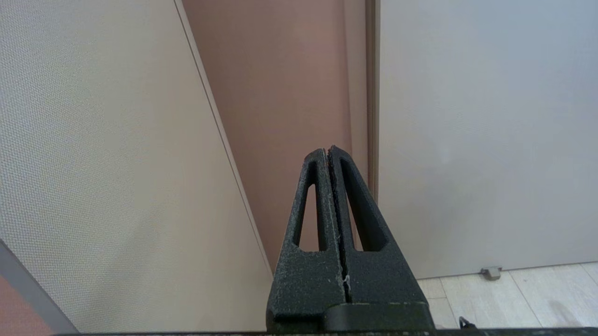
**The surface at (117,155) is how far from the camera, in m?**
0.254

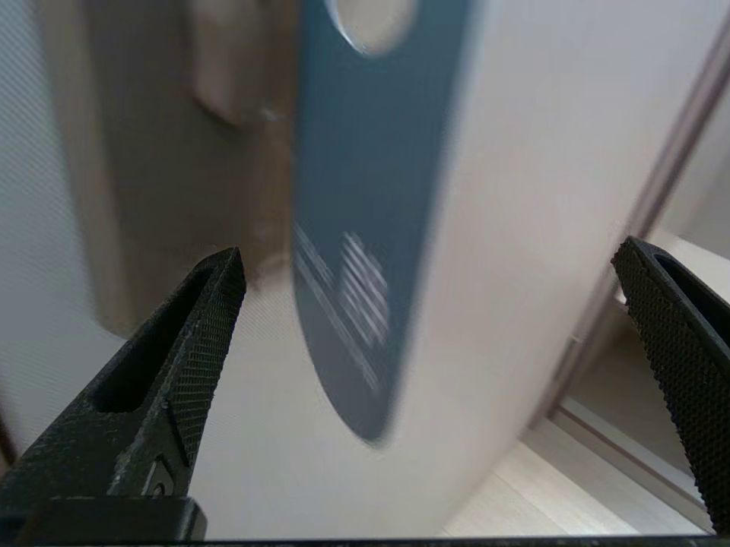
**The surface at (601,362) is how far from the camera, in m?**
1.299

